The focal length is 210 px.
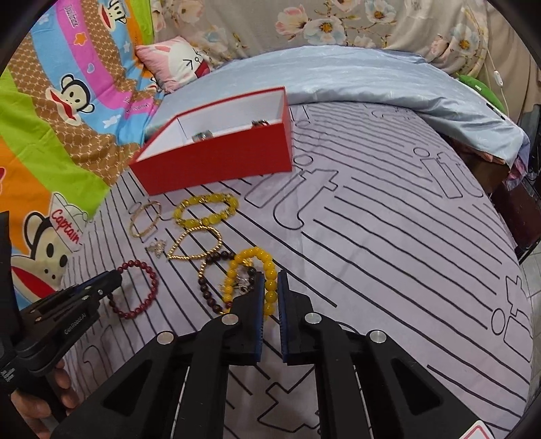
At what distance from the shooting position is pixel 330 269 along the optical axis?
0.165 metres

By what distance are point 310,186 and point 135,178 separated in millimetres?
341

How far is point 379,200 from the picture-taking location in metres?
0.195

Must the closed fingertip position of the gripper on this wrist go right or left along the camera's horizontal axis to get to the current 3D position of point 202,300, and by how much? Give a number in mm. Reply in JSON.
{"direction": "left", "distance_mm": 63}

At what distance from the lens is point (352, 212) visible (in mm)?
194

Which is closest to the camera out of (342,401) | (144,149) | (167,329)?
(342,401)

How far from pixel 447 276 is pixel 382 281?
6.5 centimetres

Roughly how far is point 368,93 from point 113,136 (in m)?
0.647

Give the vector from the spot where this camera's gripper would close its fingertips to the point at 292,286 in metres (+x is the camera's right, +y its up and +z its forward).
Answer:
(0.016, -0.011, 0.035)

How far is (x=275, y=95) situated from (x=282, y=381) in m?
0.401

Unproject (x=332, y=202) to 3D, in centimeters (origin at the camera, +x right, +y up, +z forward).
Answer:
(6.2, 2.6, 20.8)

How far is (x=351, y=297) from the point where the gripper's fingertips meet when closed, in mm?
65

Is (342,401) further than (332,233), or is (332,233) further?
(332,233)

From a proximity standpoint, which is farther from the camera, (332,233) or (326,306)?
(332,233)

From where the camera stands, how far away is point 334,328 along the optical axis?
65 mm

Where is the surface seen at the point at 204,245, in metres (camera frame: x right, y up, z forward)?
(-0.069, -0.019, 0.209)

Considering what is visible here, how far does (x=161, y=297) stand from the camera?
0.180 m

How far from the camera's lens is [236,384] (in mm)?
121

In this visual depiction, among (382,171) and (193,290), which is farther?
(382,171)

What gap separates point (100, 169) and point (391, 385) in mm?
628

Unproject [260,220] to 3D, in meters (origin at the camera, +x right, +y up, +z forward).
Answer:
(-0.011, 0.008, 0.214)

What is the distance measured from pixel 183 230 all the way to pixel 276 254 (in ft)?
0.382

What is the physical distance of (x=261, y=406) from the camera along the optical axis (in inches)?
4.20

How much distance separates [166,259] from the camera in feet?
0.682

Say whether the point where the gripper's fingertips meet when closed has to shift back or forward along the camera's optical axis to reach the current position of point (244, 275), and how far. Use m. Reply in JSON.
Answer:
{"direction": "forward", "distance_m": 0.049}

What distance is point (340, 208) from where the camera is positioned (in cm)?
20.0

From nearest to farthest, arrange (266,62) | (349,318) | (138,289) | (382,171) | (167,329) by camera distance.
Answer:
(349,318) → (167,329) → (138,289) → (382,171) → (266,62)
